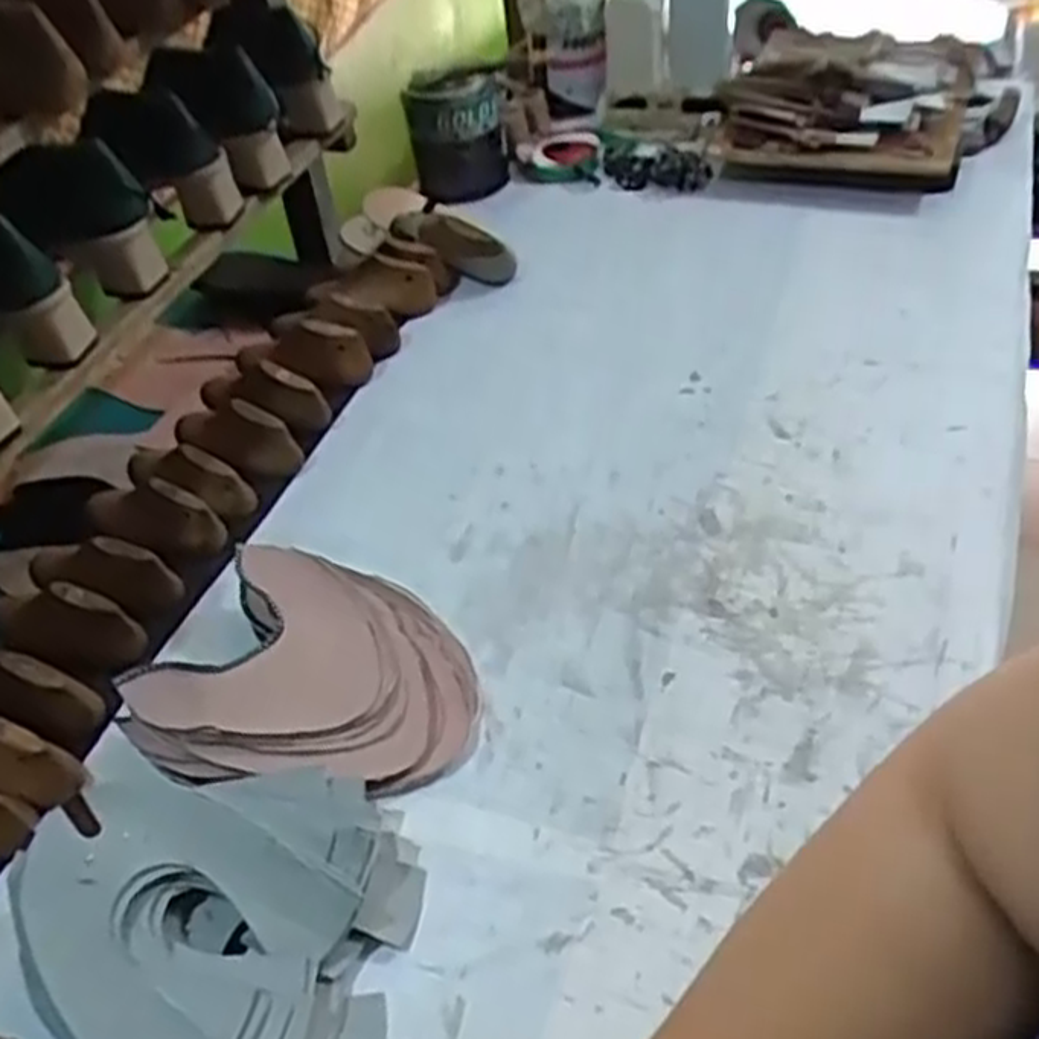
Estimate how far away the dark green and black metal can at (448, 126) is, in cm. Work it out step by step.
Endpoints: (454, 66), (454, 203)
True span ≈ 15.4 cm
Span in pixels = 203 − 66 = 137 px
Focal length ≈ 1090 px
Depth = focal length × true span ÷ span in pixels = 1090 × 15.4 ÷ 137 = 122.5 cm
